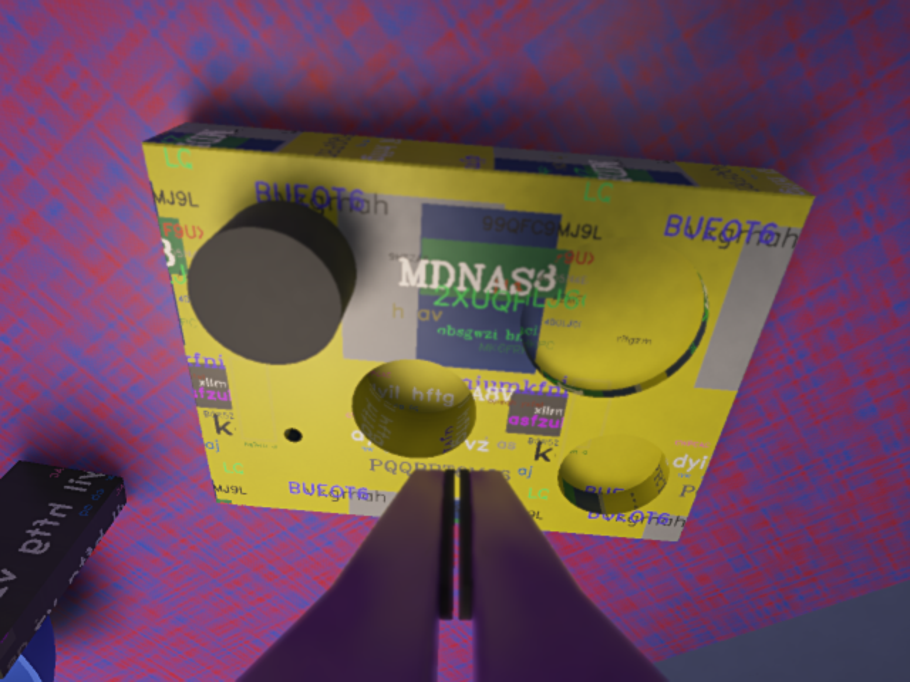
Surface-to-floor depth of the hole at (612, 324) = 0.4 cm
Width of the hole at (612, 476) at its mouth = 3.2 cm
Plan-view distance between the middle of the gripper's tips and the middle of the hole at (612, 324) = 4.0 cm
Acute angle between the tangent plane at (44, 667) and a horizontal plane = 70 deg
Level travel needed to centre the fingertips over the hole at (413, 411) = 1.9 cm
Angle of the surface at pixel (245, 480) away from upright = 90 deg
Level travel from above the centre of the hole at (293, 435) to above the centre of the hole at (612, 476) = 9.3 cm
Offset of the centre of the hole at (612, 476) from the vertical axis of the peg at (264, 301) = 10.8 cm
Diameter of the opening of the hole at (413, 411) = 3.5 cm
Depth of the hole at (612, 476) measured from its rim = 0.9 cm
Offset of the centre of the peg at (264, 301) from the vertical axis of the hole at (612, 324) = 8.0 cm
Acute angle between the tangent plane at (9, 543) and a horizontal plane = 90 deg
